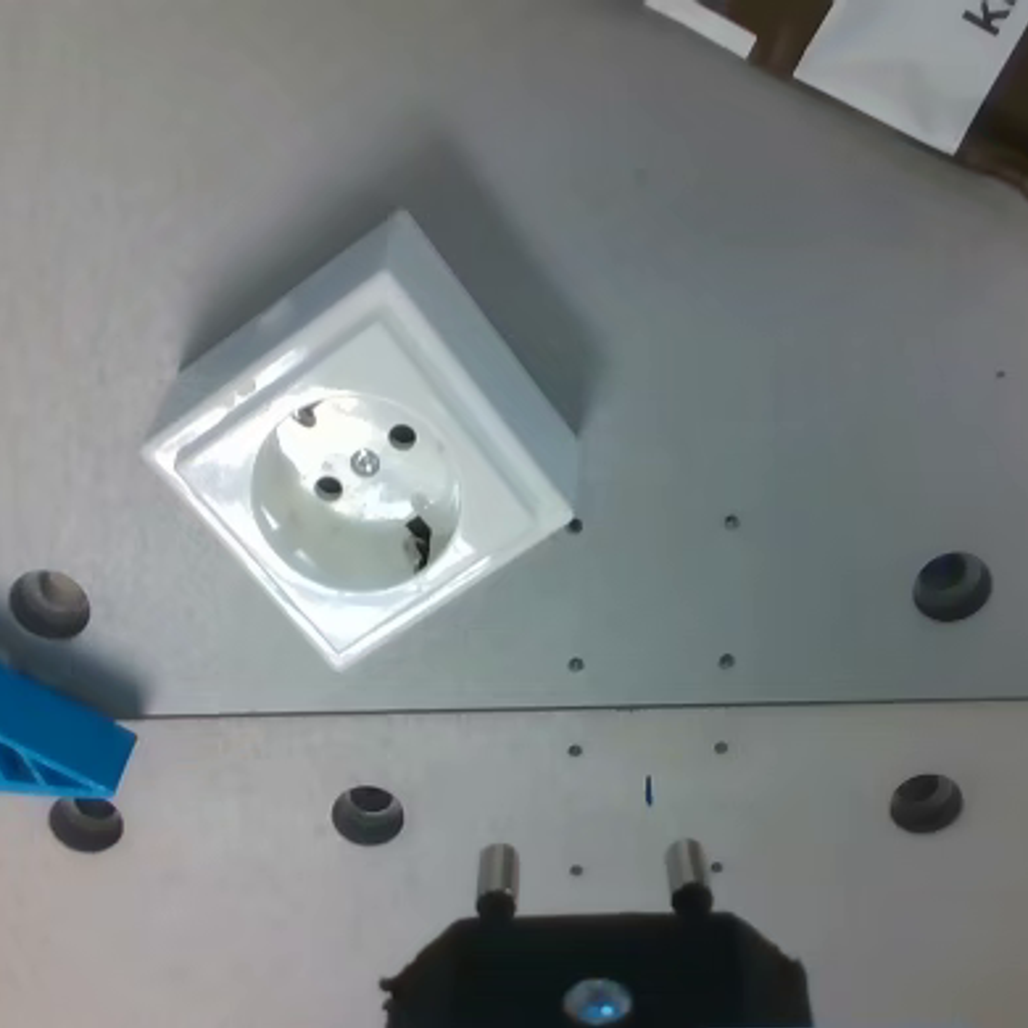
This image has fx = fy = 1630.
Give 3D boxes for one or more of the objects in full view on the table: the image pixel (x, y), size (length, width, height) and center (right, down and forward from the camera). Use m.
- white power socket: [372, 449]; [0.062, 0.060, 0.051]; [-0.028, -0.017, 0.332] m

